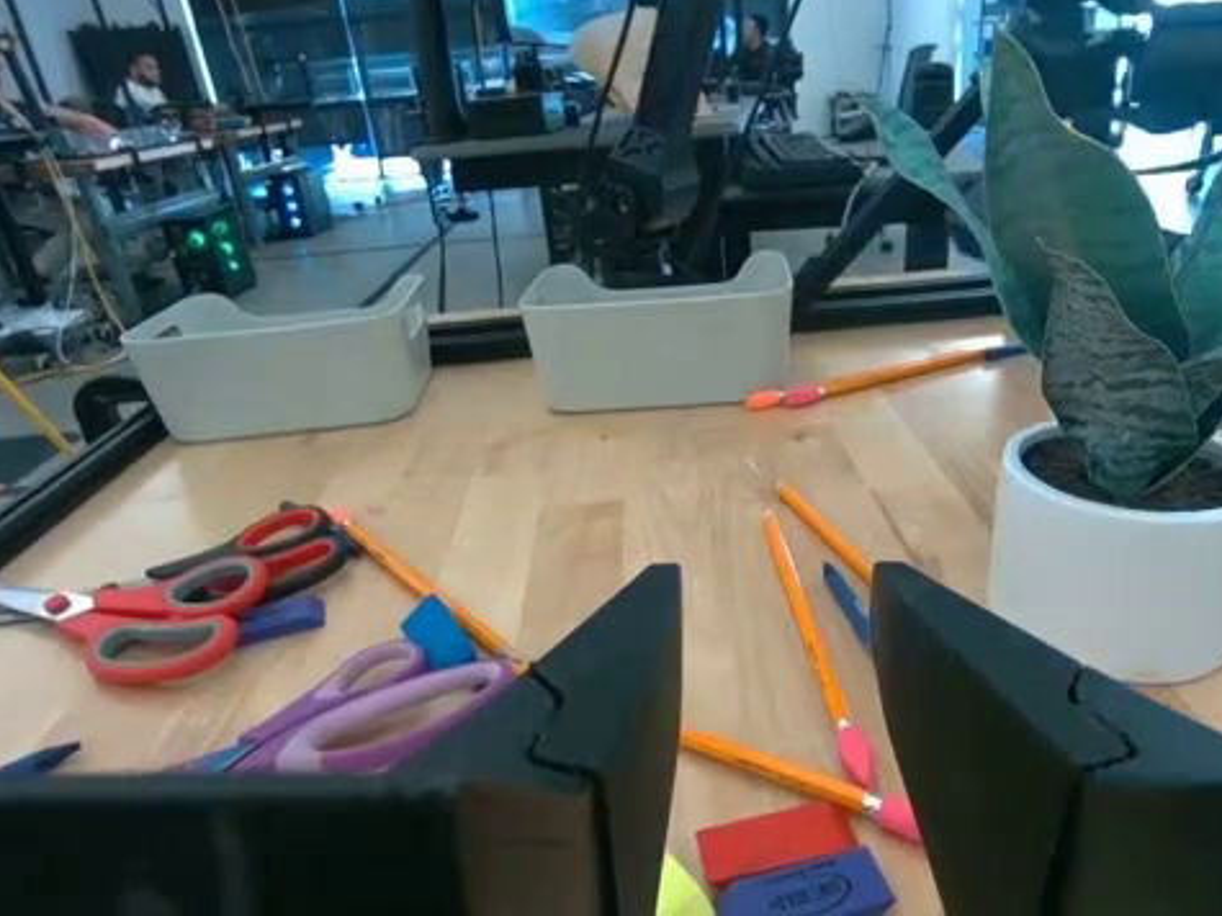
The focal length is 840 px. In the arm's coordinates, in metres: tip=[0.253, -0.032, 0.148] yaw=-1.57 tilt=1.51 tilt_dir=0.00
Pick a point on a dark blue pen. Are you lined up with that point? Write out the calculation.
Dark blue pen: at (847, 603)
Going straight down, the gripper lands: below the image
Gap right in the image: about 0.043 m
Gap up in the image: about 0.221 m
Image right, in the arm's axes = (cos(yaw), sin(yaw)) = (cos(-1.57), sin(-1.57)) = (0.001, -1.000)
Image up, in the arm's axes = (-sin(yaw), cos(yaw)) = (1.000, 0.001)
Move = gap right * image right + gap up * image up = 0.043 * (0.001, -1.000) + 0.221 * (1.000, 0.001) = (0.221, -0.043) m
New position = tip + move = (0.253, -0.032) + (0.221, -0.043) = (0.474, -0.075) m
Length of the move = sqrt(0.221^2 + (-0.043)^2) = 0.225 m
Lined up (within 0.02 m)? 0.225 >= 0.02, so no
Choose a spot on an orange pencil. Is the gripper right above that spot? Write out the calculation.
Orange pencil: at (855, 747)
Going straight down, the gripper lands: below the image
Gap right in the image: about 0.032 m
Gap up in the image: about 0.133 m
Image right, in the arm's axes = (cos(yaw), sin(yaw)) = (cos(-1.57), sin(-1.57)) = (0.001, -1.000)
Image up, in the arm's axes = (-sin(yaw), cos(yaw)) = (1.000, 0.001)
Move = gap right * image right + gap up * image up = 0.032 * (0.001, -1.000) + 0.133 * (1.000, 0.001) = (0.133, -0.032) m
New position = tip + move = (0.253, -0.032) + (0.133, -0.032) = (0.386, -0.064) m
Length of the move = sqrt(0.133^2 + (-0.032)^2) = 0.137 m
Lined up (within 0.02 m)? 0.137 >= 0.02, so no
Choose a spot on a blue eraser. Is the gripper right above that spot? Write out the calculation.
Blue eraser: at (430, 629)
Going straight down, the gripper lands: below the image
Gap right in the image: about -0.142 m
Gap up in the image: about 0.216 m
Image right, in the arm's axes = (cos(yaw), sin(yaw)) = (cos(-1.57), sin(-1.57)) = (0.001, -1.000)
Image up, in the arm's axes = (-sin(yaw), cos(yaw)) = (1.000, 0.001)
Move = gap right * image right + gap up * image up = -0.142 * (0.001, -1.000) + 0.216 * (1.000, 0.001) = (0.216, 0.142) m
New position = tip + move = (0.253, -0.032) + (0.216, 0.142) = (0.469, 0.110) m
Length of the move = sqrt(0.216^2 + 0.142^2) = 0.258 m
Lined up (within 0.02 m)? 0.258 >= 0.02, so no
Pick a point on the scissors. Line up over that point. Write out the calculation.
Scissors: at (289, 744)
Going straight down, the gripper lands: below the image
Gap right in the image: about -0.173 m
Gap up in the image: about 0.143 m
Image right, in the arm's axes = (cos(yaw), sin(yaw)) = (cos(-1.57), sin(-1.57)) = (0.001, -1.000)
Image up, in the arm's axes = (-sin(yaw), cos(yaw)) = (1.000, 0.001)
Move = gap right * image right + gap up * image up = -0.173 * (0.001, -1.000) + 0.143 * (1.000, 0.001) = (0.143, 0.173) m
New position = tip + move = (0.253, -0.032) + (0.143, 0.173) = (0.396, 0.141) m
Length of the move = sqrt(0.143^2 + 0.173^2) = 0.224 m
Lined up to begin with (within 0.02 m)? 0.224 >= 0.02, so no
